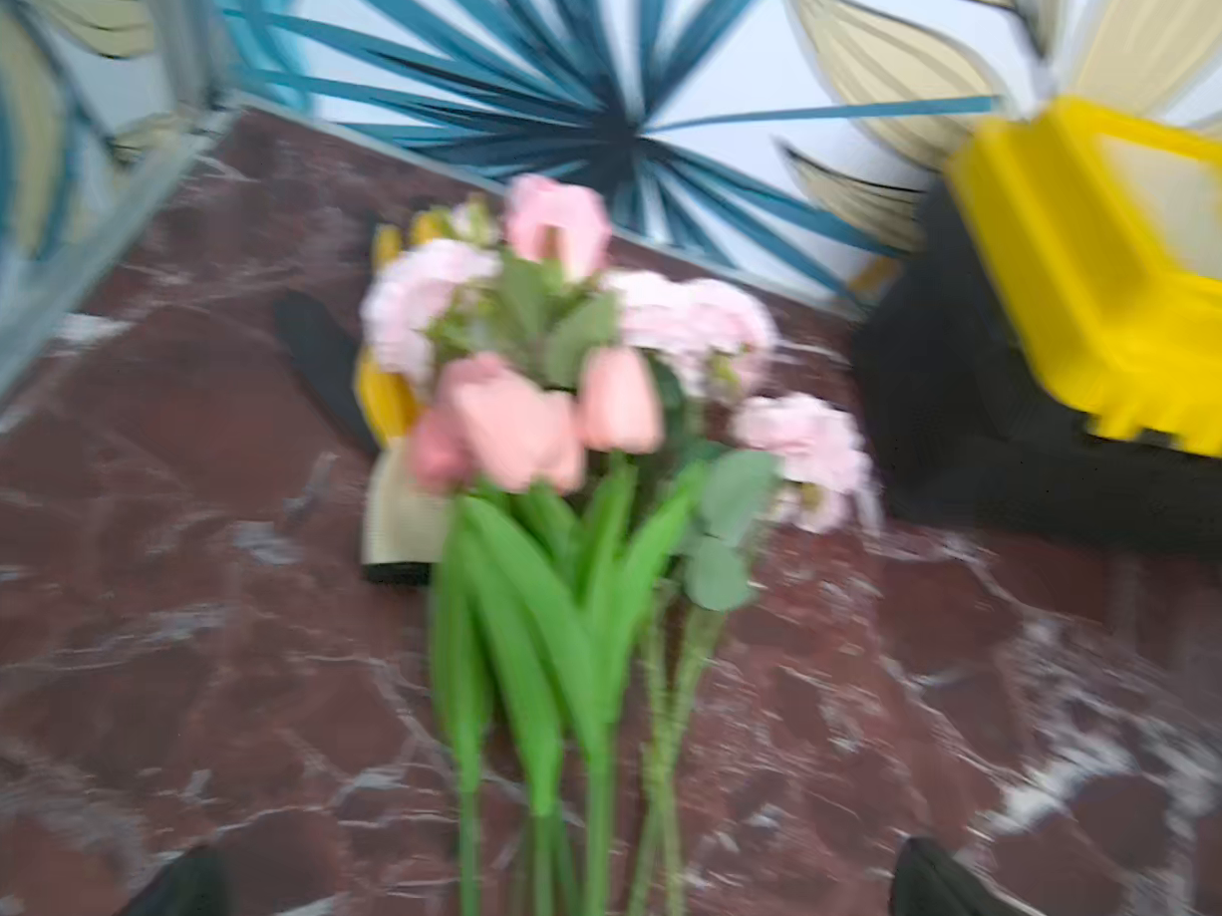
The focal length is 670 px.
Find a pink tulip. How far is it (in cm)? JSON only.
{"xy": [623, 423], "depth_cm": 28.7}
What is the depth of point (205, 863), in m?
0.090
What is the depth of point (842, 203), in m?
0.483
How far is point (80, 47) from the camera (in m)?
0.401
